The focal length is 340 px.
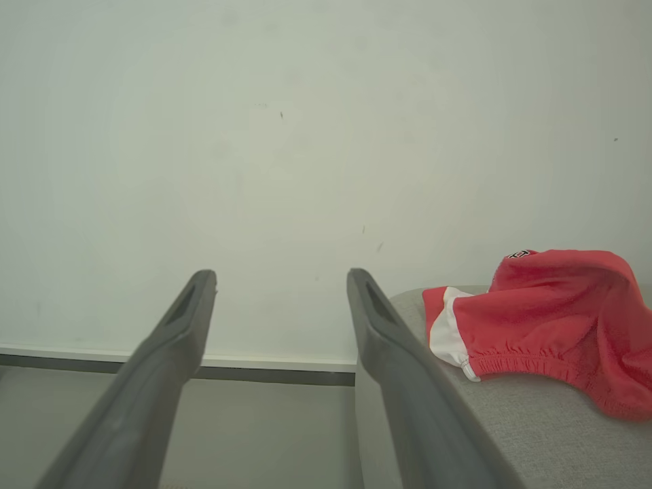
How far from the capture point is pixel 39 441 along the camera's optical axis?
22.66 inches

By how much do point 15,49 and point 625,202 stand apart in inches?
44.76

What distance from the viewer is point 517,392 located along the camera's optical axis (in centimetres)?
30.7

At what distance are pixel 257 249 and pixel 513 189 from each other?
0.487 metres

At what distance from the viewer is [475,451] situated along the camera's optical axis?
2.20 inches

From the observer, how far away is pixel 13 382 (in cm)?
70.9

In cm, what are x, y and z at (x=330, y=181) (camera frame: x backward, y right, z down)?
(-61.9, 0.6, -11.4)

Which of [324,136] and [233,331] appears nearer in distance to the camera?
[324,136]

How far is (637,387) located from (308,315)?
0.535m

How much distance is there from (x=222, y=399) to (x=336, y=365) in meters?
0.278

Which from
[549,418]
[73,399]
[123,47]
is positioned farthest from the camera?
[73,399]

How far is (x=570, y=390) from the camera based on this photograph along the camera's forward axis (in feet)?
0.985

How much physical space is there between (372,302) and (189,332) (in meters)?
0.053

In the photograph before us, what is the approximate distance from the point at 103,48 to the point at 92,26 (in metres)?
0.037

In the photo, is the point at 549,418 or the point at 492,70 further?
the point at 492,70

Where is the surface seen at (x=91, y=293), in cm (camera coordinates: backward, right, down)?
(-69.3, -54.1, 11.0)

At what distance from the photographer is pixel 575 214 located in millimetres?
637

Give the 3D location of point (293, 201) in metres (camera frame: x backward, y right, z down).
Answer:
(-0.631, -0.065, -0.081)

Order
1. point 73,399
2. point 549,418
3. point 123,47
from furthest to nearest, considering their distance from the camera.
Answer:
point 73,399 > point 123,47 > point 549,418

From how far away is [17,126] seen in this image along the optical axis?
58.1 cm

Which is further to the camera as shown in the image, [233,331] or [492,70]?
[233,331]

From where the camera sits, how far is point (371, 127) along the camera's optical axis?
1.939 ft

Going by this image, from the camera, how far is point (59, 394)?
2.260 feet
